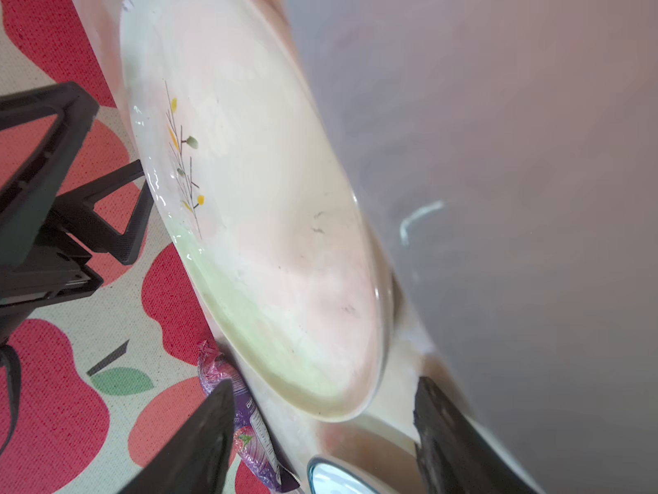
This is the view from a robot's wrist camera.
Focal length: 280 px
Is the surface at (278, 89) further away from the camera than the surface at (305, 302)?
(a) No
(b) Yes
(a)
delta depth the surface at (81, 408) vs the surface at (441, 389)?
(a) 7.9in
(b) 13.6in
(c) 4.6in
(a)
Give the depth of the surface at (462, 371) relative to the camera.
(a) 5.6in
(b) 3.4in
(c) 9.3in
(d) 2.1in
(b)
